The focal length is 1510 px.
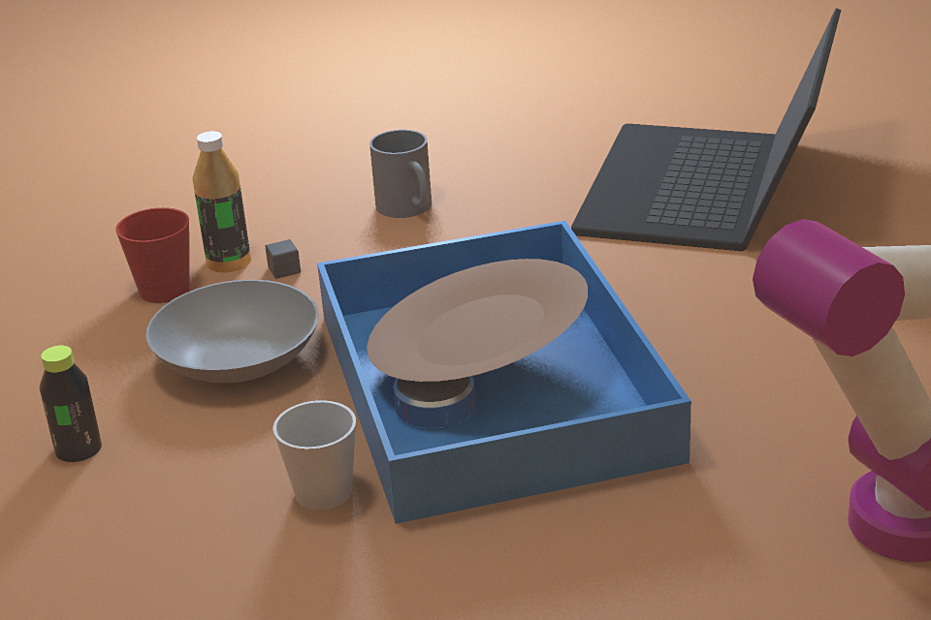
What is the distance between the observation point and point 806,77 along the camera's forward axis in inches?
77.69

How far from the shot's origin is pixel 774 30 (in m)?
2.49

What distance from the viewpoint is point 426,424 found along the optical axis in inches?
61.34

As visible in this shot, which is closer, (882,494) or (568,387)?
(882,494)

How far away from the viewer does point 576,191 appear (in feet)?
6.64

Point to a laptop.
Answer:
(697, 175)

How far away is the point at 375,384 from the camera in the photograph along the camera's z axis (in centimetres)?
164.5

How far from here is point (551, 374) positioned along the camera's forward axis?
1.64 m

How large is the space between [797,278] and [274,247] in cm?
85.4

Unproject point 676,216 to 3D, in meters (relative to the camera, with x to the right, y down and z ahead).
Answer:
(0.269, -0.119, 1.920)

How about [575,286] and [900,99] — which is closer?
[575,286]

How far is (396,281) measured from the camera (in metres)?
1.77

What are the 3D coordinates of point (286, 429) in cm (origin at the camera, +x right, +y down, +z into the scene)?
(-17.5, 11.7, 146.9)

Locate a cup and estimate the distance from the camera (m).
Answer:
(157, 252), 1.781 m

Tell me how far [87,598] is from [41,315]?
1.772ft

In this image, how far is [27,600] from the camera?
1.38 m

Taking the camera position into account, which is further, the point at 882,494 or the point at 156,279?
the point at 156,279

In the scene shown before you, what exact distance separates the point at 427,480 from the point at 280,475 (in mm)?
177

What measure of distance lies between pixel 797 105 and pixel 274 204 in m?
0.70
